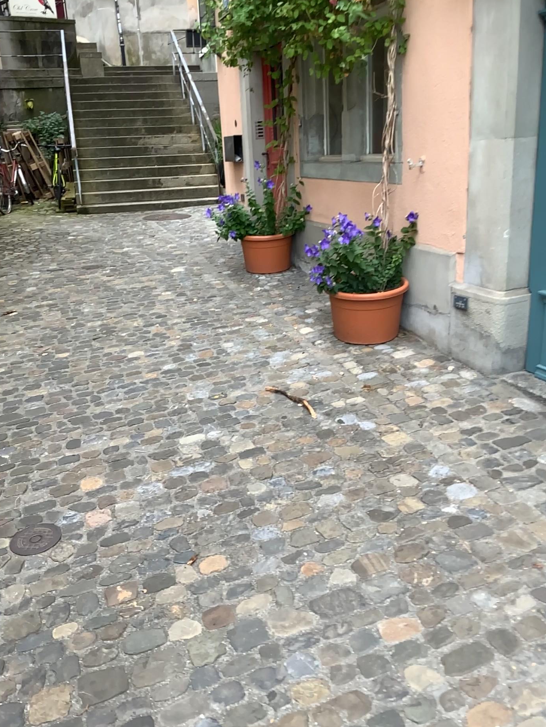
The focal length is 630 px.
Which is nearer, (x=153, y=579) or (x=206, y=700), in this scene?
(x=206, y=700)

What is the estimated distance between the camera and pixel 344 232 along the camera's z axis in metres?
3.96

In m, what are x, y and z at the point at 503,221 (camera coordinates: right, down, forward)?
(1.22, -0.75, 3.30)

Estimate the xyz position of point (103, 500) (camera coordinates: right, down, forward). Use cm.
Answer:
(-71, 57, 261)

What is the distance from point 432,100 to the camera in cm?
357

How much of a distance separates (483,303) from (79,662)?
8.75 ft

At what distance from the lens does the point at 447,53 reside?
3.39 metres

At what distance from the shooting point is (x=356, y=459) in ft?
9.24

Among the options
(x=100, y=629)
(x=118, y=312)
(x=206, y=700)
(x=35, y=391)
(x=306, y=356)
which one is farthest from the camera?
(x=118, y=312)

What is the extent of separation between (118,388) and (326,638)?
2.13 meters

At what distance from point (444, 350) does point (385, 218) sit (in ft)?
3.23

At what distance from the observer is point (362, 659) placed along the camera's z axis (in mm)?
1819

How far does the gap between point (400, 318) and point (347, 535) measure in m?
2.24

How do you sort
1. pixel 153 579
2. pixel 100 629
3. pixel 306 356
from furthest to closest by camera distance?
1. pixel 306 356
2. pixel 153 579
3. pixel 100 629

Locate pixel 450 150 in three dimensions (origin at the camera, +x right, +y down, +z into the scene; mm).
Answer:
(996, -1194, 3501)

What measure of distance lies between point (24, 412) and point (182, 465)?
3.65 ft

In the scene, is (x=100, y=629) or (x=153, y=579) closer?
(x=100, y=629)

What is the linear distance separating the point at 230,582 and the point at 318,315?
274 centimetres

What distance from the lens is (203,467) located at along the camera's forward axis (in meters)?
2.81

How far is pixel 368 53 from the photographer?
3.87 metres

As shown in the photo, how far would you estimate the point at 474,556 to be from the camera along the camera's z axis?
218 cm

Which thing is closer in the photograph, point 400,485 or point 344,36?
point 400,485

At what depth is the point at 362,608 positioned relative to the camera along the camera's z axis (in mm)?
1997
